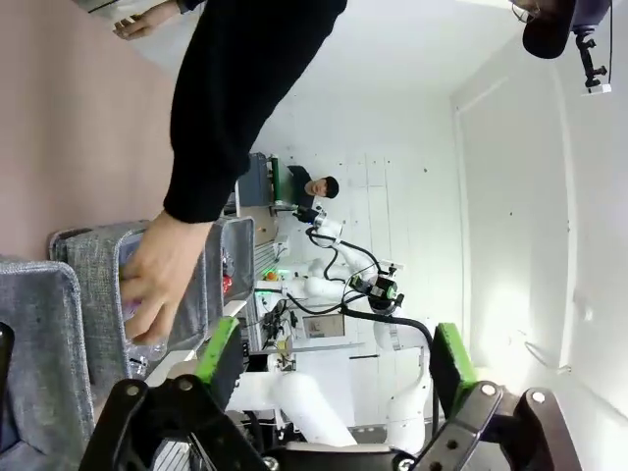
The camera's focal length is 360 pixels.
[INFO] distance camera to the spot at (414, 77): 10 feet
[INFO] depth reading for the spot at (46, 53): 1 foot
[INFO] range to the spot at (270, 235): 9 feet
